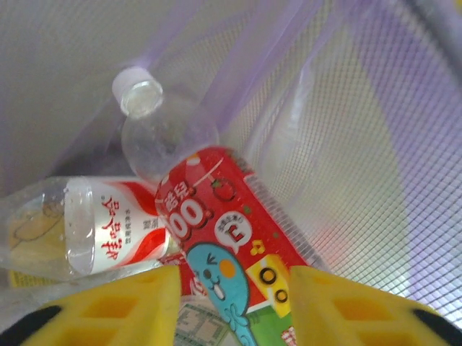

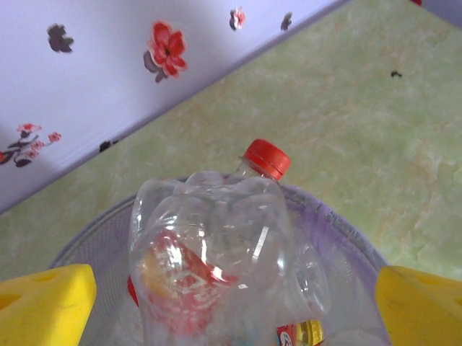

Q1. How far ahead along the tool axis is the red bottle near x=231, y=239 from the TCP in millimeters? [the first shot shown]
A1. 39 millimetres.

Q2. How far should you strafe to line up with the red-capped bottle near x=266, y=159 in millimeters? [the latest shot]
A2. Right by 20 millimetres.

